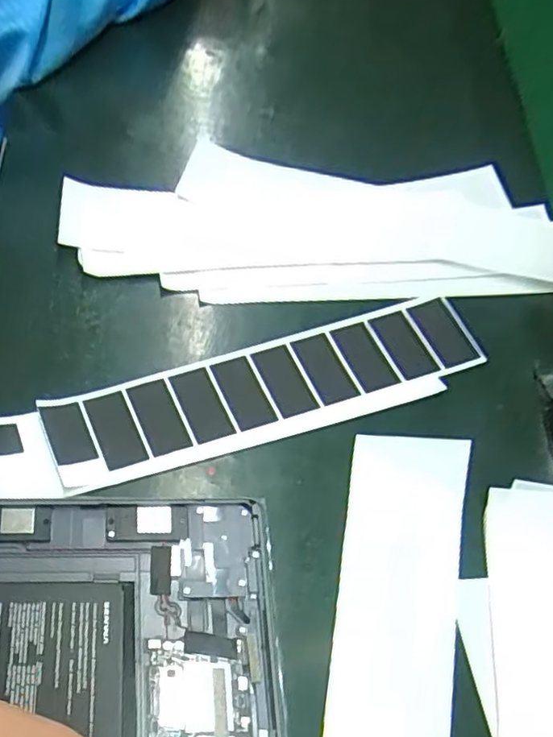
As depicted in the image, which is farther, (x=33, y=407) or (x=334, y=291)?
(x=334, y=291)

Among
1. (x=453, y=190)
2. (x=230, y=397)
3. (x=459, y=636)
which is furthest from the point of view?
(x=453, y=190)

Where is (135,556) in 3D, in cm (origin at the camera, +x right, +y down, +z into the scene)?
(-6.7, 9.0, 26.4)

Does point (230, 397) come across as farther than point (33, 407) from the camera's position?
Yes

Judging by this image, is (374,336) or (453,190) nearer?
(374,336)

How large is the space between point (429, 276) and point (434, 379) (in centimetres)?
8.3

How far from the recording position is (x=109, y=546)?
0.265 m

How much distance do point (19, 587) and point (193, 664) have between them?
89 mm

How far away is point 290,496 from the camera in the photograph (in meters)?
0.329

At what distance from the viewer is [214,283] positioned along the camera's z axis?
1.371 ft

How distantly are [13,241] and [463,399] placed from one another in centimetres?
30.4

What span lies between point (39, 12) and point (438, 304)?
361mm

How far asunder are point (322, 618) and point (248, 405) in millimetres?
132

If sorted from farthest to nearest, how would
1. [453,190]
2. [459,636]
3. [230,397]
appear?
1. [453,190]
2. [230,397]
3. [459,636]

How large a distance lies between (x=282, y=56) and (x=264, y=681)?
1.710ft

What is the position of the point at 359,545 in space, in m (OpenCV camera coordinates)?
(0.042, 0.097, 0.317)

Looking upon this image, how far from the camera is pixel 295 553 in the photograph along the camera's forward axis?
310 millimetres

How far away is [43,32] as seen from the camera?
502 mm

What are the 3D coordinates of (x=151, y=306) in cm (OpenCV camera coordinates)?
(-8.4, -3.3, 40.3)

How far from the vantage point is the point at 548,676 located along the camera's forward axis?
0.298m

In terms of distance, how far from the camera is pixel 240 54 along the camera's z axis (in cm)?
56.9

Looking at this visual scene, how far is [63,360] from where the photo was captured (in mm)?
360

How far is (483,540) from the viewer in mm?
336
